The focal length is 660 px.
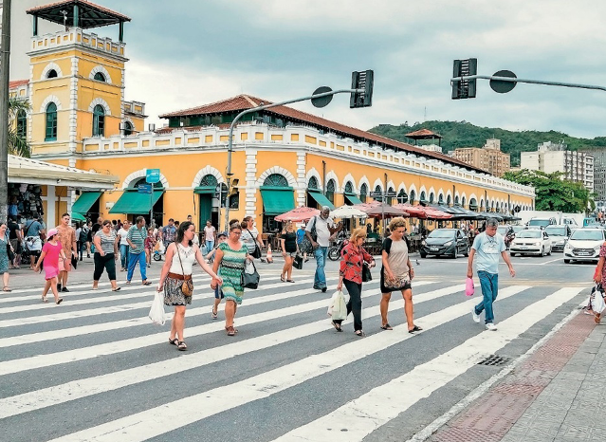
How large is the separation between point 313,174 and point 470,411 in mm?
32638

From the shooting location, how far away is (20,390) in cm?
647

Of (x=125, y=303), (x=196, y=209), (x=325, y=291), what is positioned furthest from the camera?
(x=196, y=209)

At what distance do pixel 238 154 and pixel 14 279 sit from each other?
20.6 m

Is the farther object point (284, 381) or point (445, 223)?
point (445, 223)

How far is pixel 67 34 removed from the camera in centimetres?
4177

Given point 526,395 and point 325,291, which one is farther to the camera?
point 325,291

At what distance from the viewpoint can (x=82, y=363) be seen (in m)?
7.64

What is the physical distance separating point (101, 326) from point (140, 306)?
243 centimetres

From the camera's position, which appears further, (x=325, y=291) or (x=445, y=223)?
(x=445, y=223)

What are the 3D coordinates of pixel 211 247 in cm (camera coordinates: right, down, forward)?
(-325, 92, 2344)

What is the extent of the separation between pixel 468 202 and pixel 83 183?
46.1m

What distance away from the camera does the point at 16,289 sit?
15659mm

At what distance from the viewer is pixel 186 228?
894 centimetres

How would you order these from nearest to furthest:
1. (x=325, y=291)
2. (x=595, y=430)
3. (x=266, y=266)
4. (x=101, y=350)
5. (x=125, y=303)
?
(x=595, y=430)
(x=101, y=350)
(x=125, y=303)
(x=325, y=291)
(x=266, y=266)

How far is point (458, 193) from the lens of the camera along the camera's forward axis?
61.8 metres

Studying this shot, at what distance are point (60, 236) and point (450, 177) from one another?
48.7 m

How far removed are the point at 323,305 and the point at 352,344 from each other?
3.93 meters

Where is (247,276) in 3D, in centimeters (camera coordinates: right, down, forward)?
(-84, 85, 1016)

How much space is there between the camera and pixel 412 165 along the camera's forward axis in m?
51.8

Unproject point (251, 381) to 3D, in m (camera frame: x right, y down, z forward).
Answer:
(-0.54, 1.69, 7.01)

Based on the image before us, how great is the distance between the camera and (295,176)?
122 feet

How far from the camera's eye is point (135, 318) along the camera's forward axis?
11.1m
